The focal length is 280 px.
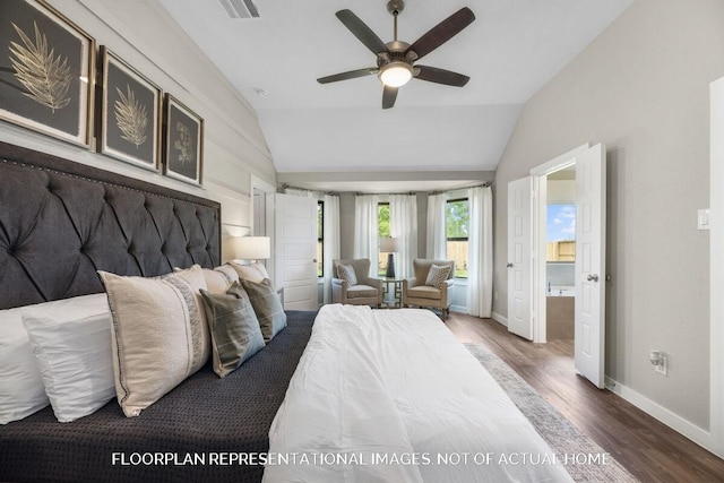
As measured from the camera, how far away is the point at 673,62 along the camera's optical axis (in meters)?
1.82

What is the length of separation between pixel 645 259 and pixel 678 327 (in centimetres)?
48

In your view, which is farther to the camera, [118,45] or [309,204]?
[309,204]

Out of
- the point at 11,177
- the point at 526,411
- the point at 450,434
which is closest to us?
the point at 450,434

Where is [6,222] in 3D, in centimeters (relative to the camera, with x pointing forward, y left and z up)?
(102, 129, 7)

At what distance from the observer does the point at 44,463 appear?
32.9 inches

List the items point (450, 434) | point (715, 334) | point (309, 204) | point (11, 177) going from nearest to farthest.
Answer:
point (450, 434)
point (11, 177)
point (715, 334)
point (309, 204)

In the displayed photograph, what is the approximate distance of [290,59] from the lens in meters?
2.60

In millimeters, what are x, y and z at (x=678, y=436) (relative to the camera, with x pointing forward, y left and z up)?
(1715, -1923, -1183)

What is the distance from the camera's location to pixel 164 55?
199 centimetres

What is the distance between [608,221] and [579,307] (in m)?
0.79

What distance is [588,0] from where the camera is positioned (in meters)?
2.01

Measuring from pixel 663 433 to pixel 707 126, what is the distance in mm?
1864

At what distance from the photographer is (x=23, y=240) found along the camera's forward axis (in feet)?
3.54

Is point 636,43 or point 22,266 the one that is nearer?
point 22,266

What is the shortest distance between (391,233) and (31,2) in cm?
482

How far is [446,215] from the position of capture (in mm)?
5348

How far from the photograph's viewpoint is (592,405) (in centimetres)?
206

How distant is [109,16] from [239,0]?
2.45 ft

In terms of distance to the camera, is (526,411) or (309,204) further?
(309,204)

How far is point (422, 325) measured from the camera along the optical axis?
6.02 feet

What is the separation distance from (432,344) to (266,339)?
0.95 meters

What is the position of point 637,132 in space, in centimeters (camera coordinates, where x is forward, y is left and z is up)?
(209, -205, 81)
